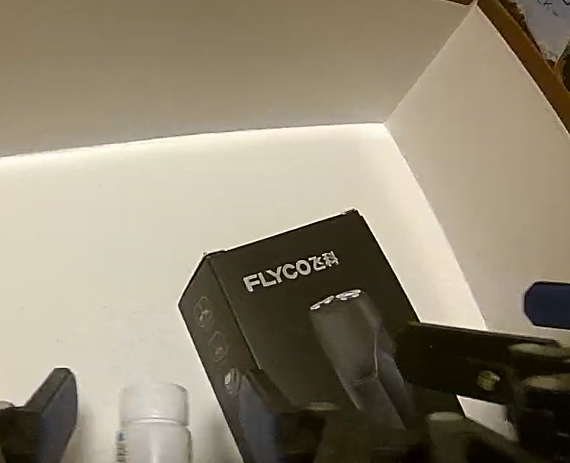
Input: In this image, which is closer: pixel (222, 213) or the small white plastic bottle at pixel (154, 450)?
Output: small white plastic bottle at pixel (154, 450)
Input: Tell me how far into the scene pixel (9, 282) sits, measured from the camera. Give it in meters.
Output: 0.213
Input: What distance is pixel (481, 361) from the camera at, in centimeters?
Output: 13.9
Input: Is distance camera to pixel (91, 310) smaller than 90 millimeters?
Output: No.
